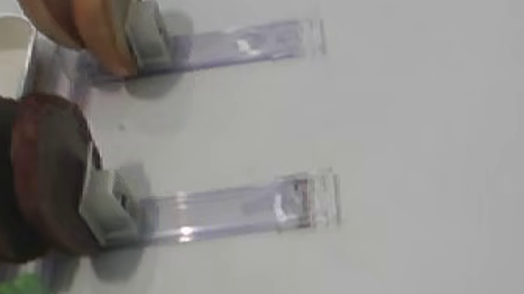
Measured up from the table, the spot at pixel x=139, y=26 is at 3.5 centimetres.
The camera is 35.1 centimetres above the table.
